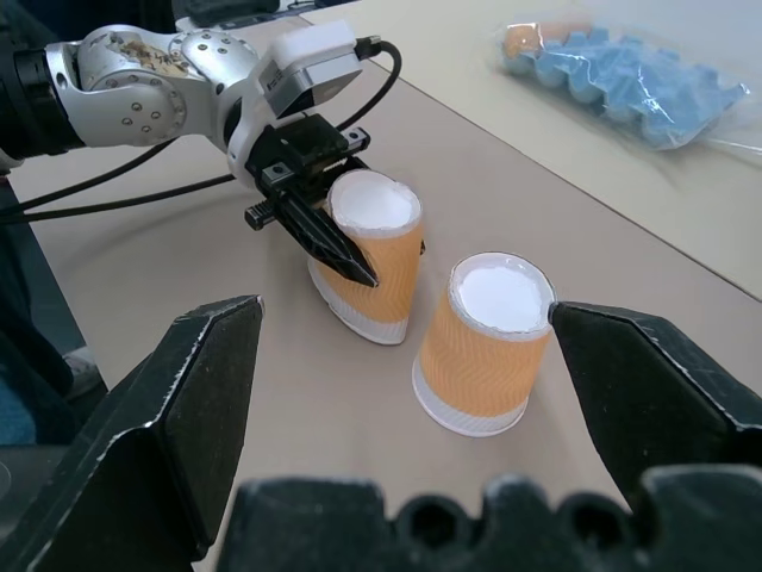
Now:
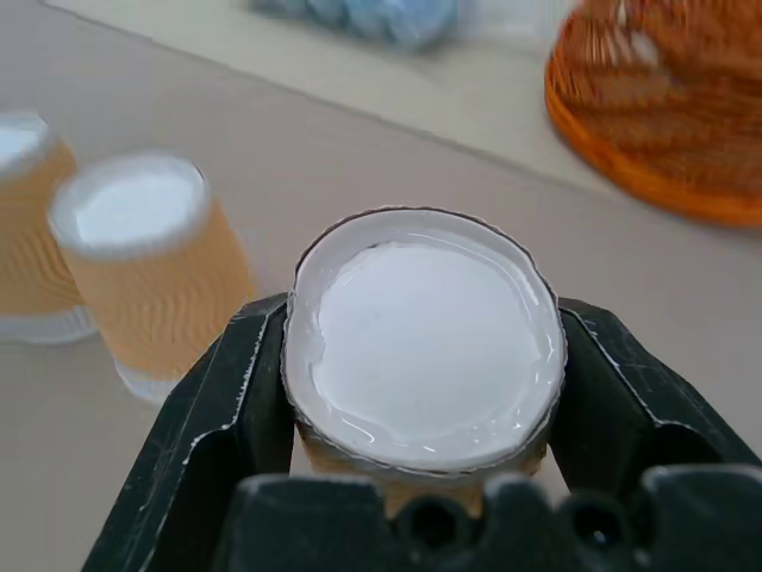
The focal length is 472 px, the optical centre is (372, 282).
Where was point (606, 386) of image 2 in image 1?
on the gripper
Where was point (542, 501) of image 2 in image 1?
on the gripper
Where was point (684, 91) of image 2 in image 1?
out of view
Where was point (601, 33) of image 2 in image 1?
out of view
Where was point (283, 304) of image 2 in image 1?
on the gripper
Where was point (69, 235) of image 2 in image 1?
[456, 300]
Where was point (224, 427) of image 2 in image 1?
on the gripper
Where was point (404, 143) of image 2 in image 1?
[643, 245]
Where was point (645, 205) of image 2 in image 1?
out of view
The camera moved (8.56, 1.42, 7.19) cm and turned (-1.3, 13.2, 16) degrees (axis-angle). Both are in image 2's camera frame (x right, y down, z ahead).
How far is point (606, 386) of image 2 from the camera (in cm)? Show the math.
In image 1: it moves with the camera, so can't triangulate
Depth ≈ 6.7 cm
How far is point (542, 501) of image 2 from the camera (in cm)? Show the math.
In image 1: it moves with the camera, so can't triangulate
Depth ≈ 5.4 cm
